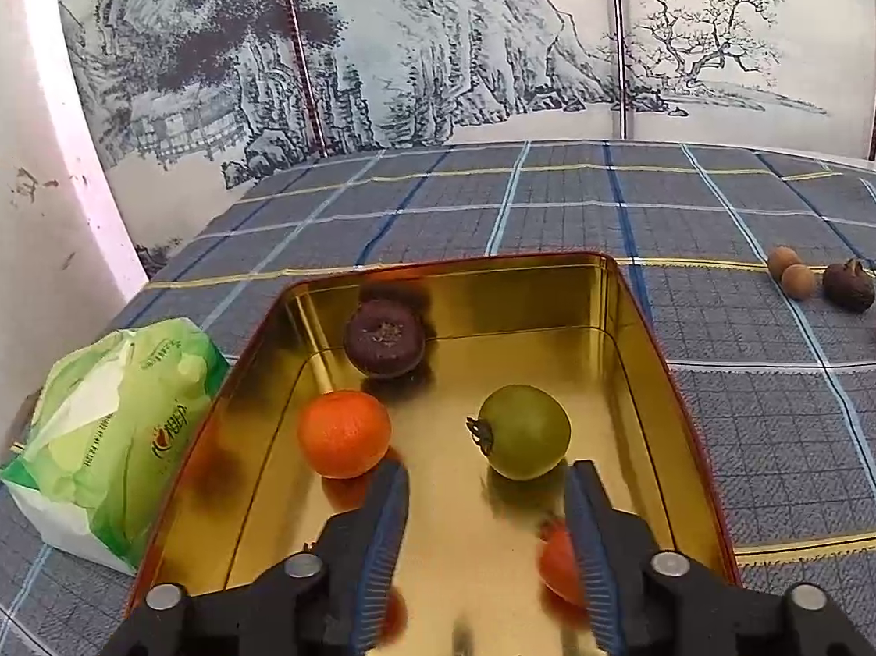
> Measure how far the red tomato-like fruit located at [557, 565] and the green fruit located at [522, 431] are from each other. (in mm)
54 millimeters
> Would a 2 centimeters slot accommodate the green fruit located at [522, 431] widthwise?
nope
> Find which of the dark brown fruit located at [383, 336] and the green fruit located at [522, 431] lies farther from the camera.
the dark brown fruit
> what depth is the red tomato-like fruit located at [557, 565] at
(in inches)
5.3 inches
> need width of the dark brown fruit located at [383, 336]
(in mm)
42 millimeters
